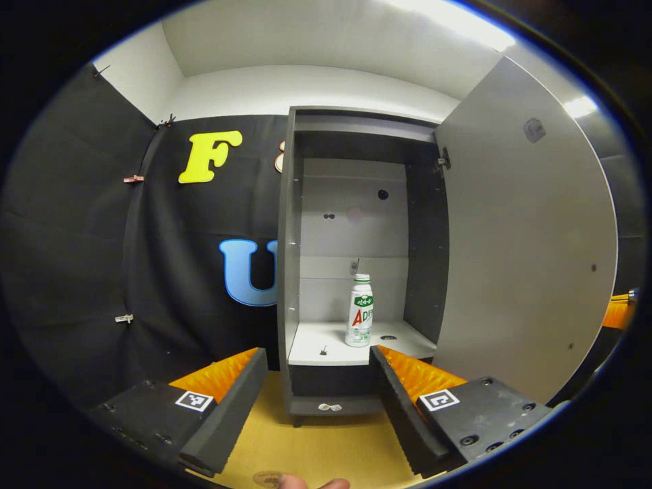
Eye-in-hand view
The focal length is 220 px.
**Question:** From this vantage point, how far off is the white bottle at column 359, row 310?
(A) 48 cm
(B) 97 cm
**Answer:** A

**Question:** Find the difference in distance from the camera, the spot at pixel column 443, row 193 versus the spot at pixel column 477, row 315.
(A) 15 cm
(B) 5 cm
(C) 9 cm
**Answer:** A

**Question:** Kindly provide the distance between the spot at pixel column 254, row 252 and the white bottle at column 359, row 310.
(A) 51 cm
(B) 25 cm
**Answer:** A

